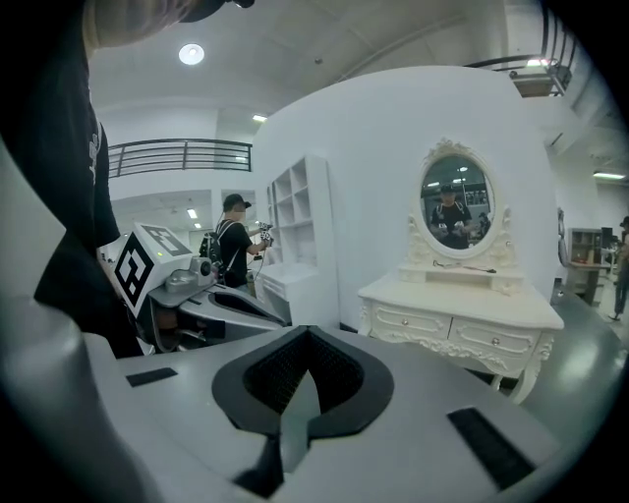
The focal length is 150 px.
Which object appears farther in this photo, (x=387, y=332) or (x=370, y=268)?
(x=370, y=268)

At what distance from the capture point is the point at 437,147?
50.7 cm

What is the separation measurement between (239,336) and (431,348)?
819 millimetres

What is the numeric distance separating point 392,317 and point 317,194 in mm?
1102

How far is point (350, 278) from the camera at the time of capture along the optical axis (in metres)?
1.29

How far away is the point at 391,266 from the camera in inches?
39.34

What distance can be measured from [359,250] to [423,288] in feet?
1.90

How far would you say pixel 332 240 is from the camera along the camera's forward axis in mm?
1370

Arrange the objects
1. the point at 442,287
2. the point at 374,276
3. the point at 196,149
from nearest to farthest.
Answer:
the point at 442,287
the point at 374,276
the point at 196,149

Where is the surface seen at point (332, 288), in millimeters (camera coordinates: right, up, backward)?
(176, -361, -1417)

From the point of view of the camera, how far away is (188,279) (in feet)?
0.44

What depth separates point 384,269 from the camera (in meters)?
1.04

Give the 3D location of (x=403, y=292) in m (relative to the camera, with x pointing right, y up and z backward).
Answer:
(0.468, -0.216, -0.702)

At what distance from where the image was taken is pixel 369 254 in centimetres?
112.5

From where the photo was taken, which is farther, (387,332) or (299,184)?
(299,184)

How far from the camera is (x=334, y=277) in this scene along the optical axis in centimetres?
141.6

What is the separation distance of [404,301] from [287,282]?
0.88 meters

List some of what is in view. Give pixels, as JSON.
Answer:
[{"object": "table", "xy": [463, 319]}]
